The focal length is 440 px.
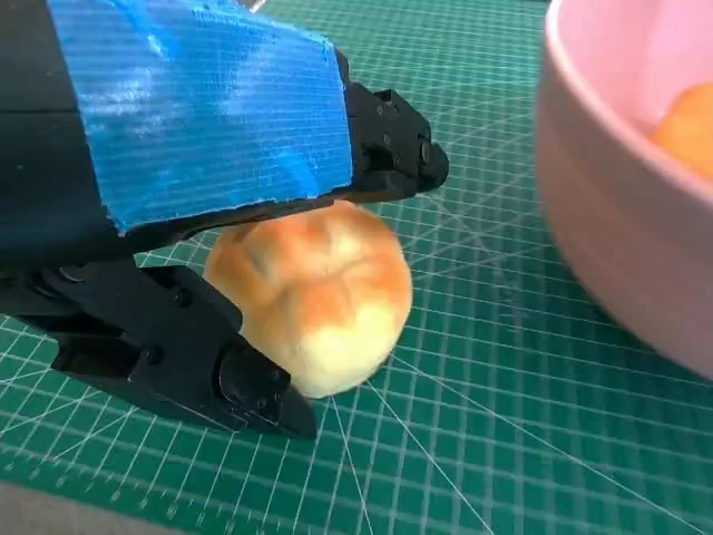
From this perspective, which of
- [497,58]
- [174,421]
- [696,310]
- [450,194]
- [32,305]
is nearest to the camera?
[32,305]

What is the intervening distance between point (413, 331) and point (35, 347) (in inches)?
5.74

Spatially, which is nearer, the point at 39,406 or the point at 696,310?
the point at 696,310

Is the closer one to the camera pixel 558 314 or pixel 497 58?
pixel 558 314

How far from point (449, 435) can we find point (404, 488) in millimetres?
23

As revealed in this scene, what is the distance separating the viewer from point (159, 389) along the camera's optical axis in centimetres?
7.6

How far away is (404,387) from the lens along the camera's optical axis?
0.16 m

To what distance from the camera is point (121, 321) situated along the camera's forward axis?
72 mm

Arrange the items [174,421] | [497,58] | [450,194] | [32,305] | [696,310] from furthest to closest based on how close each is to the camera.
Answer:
[497,58] → [450,194] → [174,421] → [696,310] → [32,305]

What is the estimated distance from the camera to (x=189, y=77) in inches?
2.41

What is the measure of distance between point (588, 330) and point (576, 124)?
0.10m

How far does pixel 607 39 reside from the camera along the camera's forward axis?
0.589 feet

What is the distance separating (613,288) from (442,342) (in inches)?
2.50

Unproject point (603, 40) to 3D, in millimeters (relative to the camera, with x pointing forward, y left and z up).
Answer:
(178, -102, 94)

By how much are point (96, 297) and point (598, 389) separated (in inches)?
6.38

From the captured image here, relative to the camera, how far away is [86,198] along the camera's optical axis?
0.05m

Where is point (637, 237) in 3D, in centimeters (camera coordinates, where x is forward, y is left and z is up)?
(10.6, -6.9, 0.8)

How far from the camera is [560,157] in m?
0.12

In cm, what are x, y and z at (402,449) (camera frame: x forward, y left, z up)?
(14.4, -1.6, -5.9)

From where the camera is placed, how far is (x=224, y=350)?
0.09 metres

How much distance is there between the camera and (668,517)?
5.20 inches

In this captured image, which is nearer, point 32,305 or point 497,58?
point 32,305
